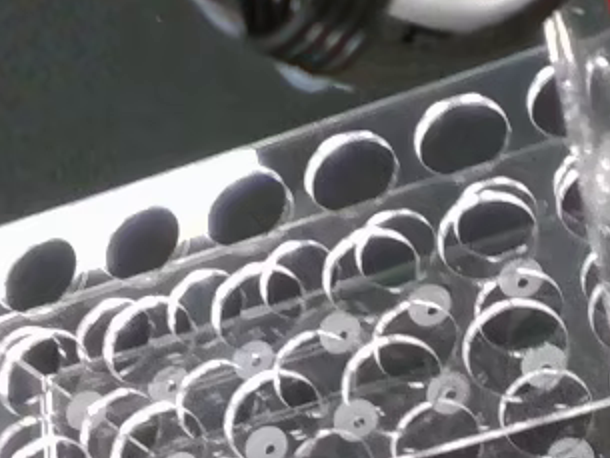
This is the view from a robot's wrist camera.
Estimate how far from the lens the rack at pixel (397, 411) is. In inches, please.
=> 11.2 in
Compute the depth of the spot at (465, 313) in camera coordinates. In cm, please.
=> 29.0 cm
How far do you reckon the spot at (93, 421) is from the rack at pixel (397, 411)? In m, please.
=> 0.082 m
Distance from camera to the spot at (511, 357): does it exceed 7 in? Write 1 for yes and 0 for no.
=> 1
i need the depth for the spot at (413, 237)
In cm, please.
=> 30.2 cm
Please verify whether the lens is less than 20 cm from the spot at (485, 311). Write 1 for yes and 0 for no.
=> 0
